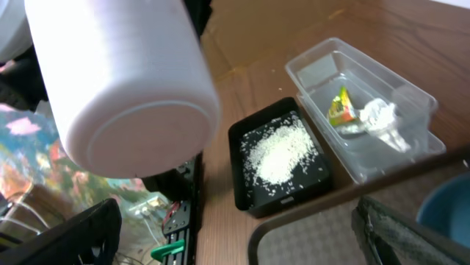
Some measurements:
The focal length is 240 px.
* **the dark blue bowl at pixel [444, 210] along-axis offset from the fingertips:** 0.15 m
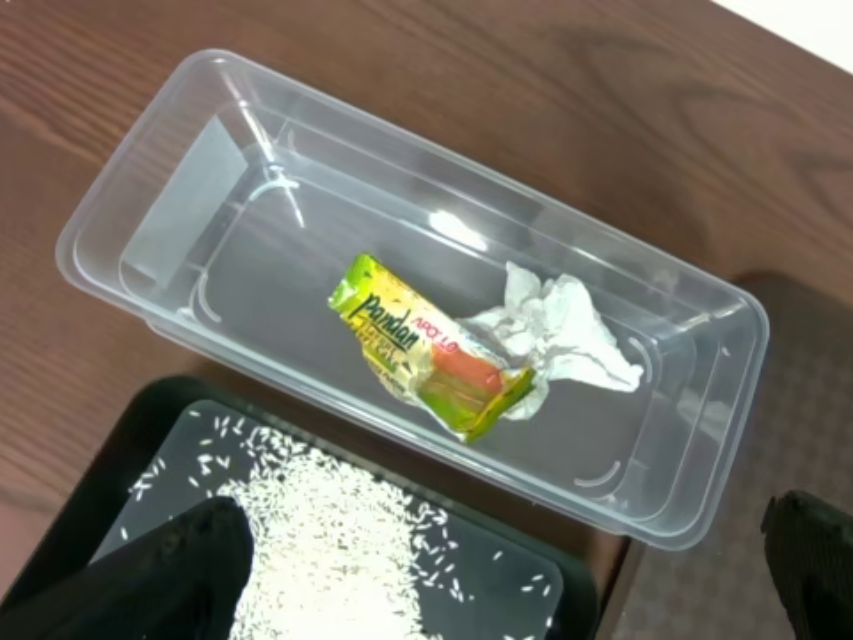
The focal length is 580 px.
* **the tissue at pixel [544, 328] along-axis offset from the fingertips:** 0.23 m
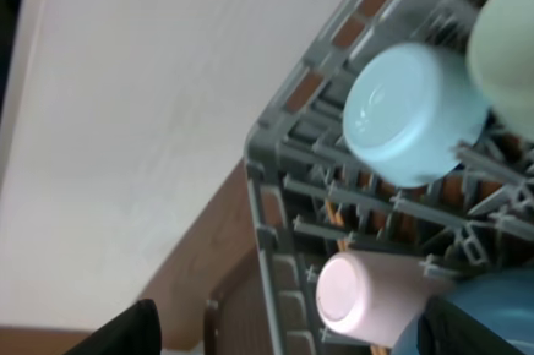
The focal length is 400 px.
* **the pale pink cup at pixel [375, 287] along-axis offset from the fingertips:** 0.14 m
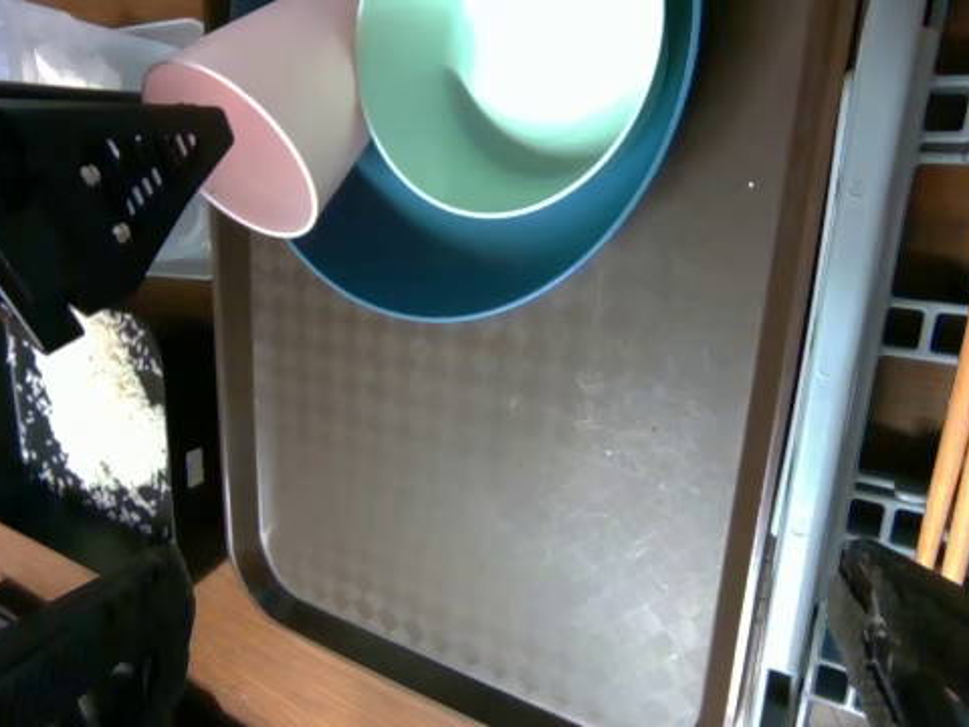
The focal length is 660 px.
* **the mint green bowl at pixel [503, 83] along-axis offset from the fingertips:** 0.22 m
